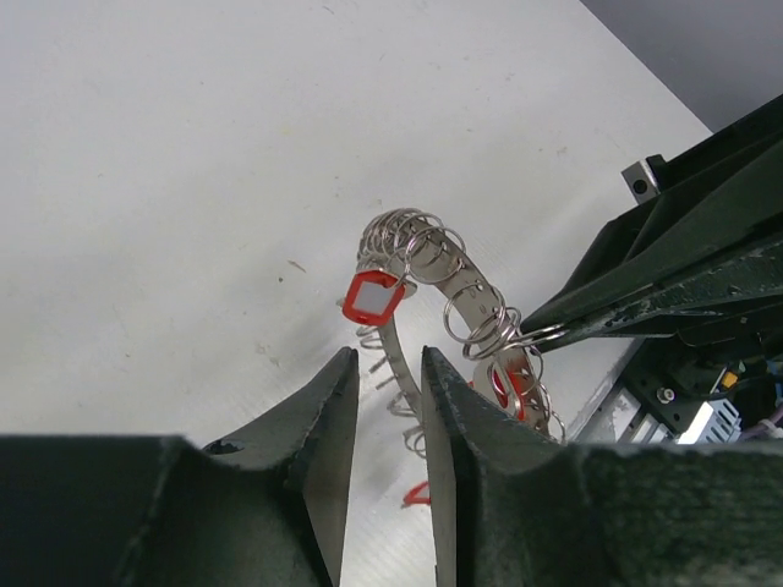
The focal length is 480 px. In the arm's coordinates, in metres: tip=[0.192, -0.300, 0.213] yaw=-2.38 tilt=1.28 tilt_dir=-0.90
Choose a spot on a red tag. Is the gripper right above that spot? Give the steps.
Red tag: at (373, 299)
Spot straight below the gripper: (308, 430)
Offset right in the image ≈ -0.001 m
Offset up in the image ≈ 0.028 m
Image right, in the arm's axes = (cos(yaw), sin(yaw)) = (cos(-2.38), sin(-2.38)) = (-0.724, -0.690)
Image up, in the arm's axes = (-sin(yaw), cos(yaw)) = (0.690, -0.724)
Move = offset right × image right + offset up × image up = -0.001 × (-0.724, -0.690) + 0.028 × (0.690, -0.724) = (0.020, -0.020) m
New position = tip + move = (0.192, -0.300) + (0.020, -0.020) = (0.212, -0.320) m
Length of the move = √(0.020² + (-0.020)²) = 0.028 m
Lined up (within 0.02 m)? 0.028 ≥ 0.02, so no
